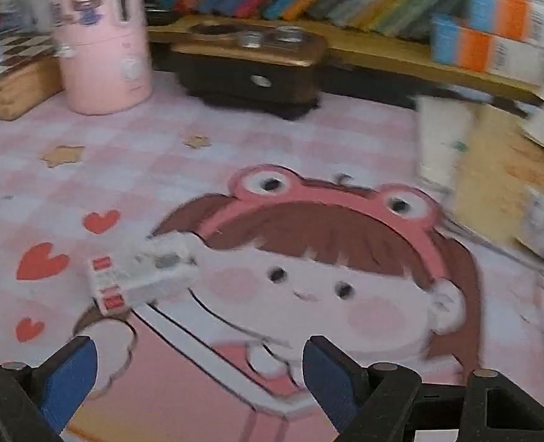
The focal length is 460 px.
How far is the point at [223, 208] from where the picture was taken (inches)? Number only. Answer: 11.5
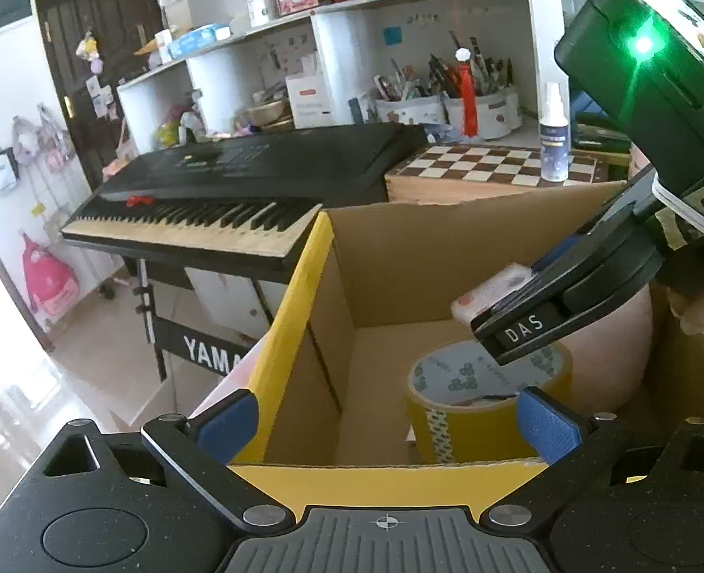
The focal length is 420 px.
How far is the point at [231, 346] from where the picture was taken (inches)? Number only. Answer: 39.4
